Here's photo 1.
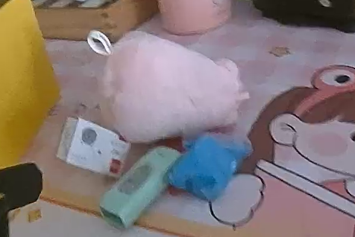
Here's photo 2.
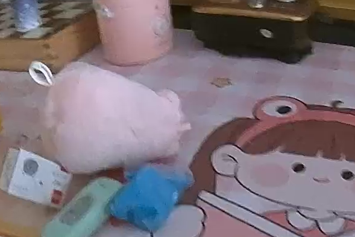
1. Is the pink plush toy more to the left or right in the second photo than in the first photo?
Left
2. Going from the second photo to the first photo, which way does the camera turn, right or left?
Left
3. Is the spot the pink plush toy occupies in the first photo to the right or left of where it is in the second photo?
Right
